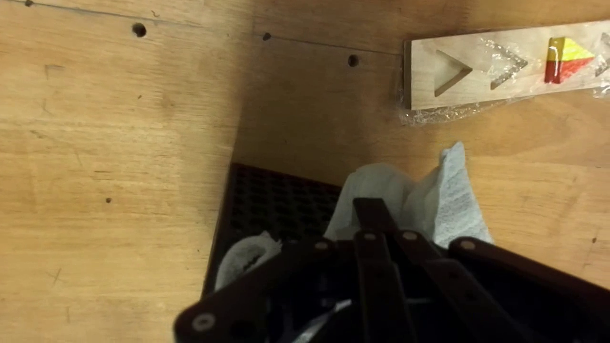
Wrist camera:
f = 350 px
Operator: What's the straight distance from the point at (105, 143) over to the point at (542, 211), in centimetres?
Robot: 40.2
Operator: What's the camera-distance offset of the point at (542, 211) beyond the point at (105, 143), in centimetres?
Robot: 8.1
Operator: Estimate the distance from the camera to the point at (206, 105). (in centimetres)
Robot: 27.0
